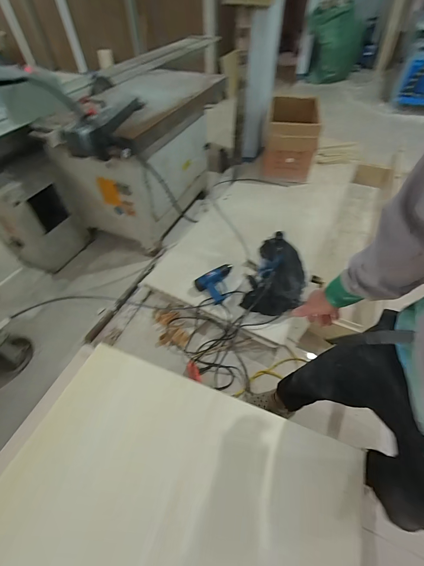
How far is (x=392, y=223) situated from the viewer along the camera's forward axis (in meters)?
0.350

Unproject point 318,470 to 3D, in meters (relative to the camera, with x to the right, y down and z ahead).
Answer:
(0.283, 0.495, 0.702)

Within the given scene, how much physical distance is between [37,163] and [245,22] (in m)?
1.618

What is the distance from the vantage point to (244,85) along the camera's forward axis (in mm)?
1913

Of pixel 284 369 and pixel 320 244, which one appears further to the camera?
pixel 320 244

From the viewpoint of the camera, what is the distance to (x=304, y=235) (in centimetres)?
175.9

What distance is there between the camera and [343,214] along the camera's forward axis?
1.961 metres

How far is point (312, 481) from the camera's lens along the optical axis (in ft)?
2.276

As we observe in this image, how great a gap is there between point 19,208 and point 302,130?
5.815 ft

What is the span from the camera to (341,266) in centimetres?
168.3

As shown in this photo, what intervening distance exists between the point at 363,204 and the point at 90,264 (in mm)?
2073

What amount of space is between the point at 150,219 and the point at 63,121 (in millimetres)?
635

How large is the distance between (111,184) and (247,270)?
2.922 feet

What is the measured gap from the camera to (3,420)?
1.248 meters

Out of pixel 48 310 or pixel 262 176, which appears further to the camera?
pixel 262 176

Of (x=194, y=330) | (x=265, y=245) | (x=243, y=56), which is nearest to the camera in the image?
(x=265, y=245)

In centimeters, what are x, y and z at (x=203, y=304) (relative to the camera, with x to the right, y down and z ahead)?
(-4.2, 11.0, 134.5)

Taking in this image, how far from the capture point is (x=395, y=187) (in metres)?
1.851

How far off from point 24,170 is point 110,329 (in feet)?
3.249

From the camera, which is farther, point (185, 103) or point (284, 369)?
point (185, 103)

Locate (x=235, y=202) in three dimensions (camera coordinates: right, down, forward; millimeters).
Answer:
(169, -578, 1899)

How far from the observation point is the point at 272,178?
204.8 centimetres

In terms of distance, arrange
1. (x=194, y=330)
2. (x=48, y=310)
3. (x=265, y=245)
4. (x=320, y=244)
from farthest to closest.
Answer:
(x=320, y=244)
(x=48, y=310)
(x=194, y=330)
(x=265, y=245)
